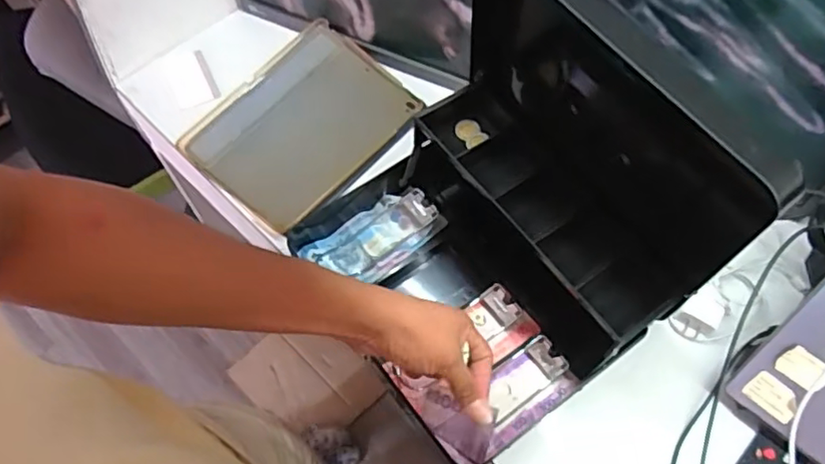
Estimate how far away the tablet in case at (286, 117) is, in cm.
71.2
